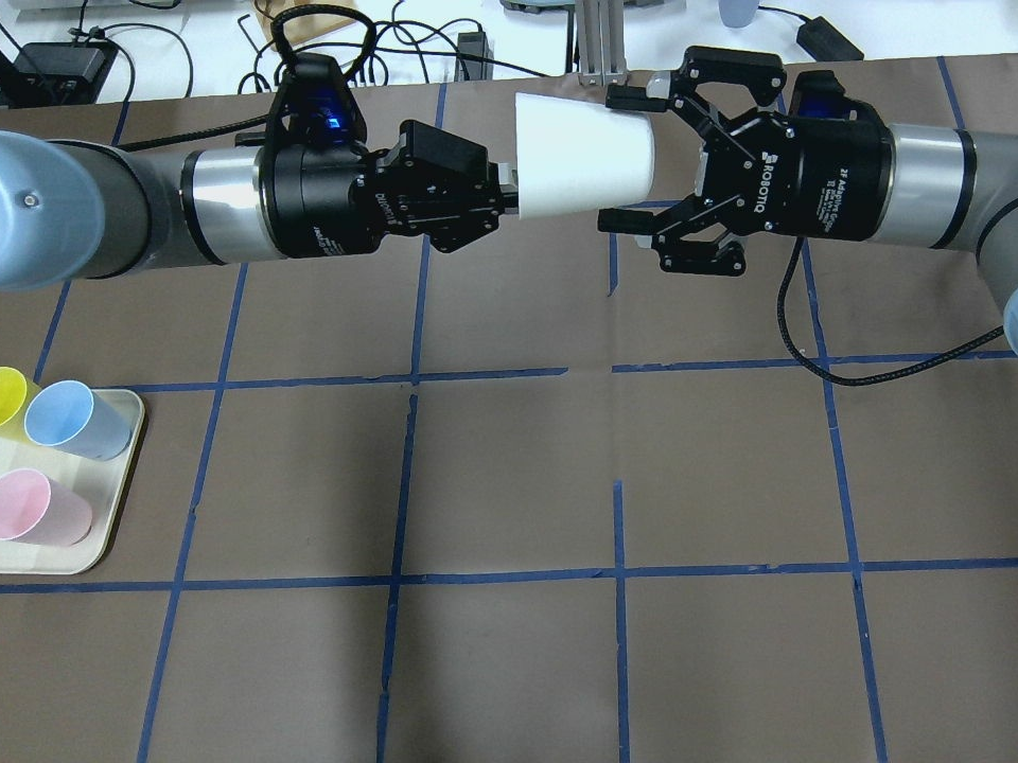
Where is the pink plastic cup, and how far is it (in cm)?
(24, 503), 81.1 cm
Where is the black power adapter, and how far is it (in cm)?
(815, 35), 116.8 cm
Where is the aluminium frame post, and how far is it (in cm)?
(600, 23), 97.4 cm
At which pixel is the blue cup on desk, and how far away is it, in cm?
(732, 13), 119.1 cm
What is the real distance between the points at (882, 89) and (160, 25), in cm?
120.9
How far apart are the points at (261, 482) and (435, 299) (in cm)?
29.9
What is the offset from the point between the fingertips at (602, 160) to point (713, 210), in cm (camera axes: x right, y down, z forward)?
7.2, 3.3, -0.1
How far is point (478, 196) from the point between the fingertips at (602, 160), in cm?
8.5
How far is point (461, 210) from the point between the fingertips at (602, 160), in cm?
10.4
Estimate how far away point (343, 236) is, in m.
0.48
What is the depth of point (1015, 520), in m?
0.79
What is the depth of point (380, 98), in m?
1.09
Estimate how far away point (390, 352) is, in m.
0.91
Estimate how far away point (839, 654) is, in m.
0.74
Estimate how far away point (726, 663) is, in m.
0.74
